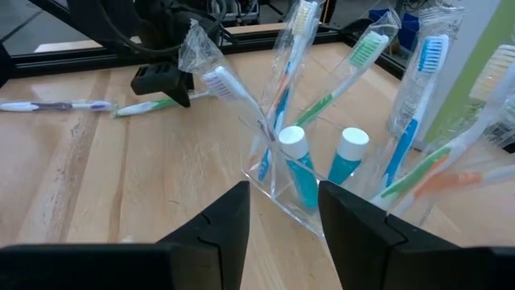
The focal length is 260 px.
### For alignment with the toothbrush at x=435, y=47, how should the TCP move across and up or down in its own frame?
Right by 12.4 cm, up by 5.8 cm

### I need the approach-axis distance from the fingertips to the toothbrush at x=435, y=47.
11.5 cm

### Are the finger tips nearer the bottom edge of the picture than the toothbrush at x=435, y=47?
Yes

